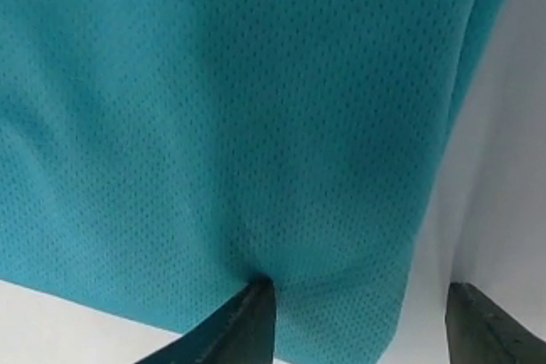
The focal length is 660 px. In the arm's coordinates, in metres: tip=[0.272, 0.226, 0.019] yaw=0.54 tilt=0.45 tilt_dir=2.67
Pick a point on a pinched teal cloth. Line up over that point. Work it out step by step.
Pinched teal cloth: at (149, 58)
Where the gripper would land: (359, 296)
Offset right in the image ≈ -0.036 m
Offset up in the image ≈ 0.057 m
Image right, in the arm's axes = (cos(yaw), sin(yaw)) = (cos(0.54), sin(0.54)) = (0.858, 0.514)
Image up, in the arm's axes = (-sin(yaw), cos(yaw)) = (-0.514, 0.858)
Move = offset right × image right + offset up × image up = -0.036 × (0.858, 0.514) + 0.057 × (-0.514, 0.858) = (-0.060, 0.030) m
New position = tip + move = (0.272, 0.226) + (-0.060, 0.030) = (0.212, 0.256) m
Distance to move = √((-0.060)² + 0.030²) = 0.067 m
Lined up to begin with (within 0.02 m)? 0.067 ≥ 0.02, so no
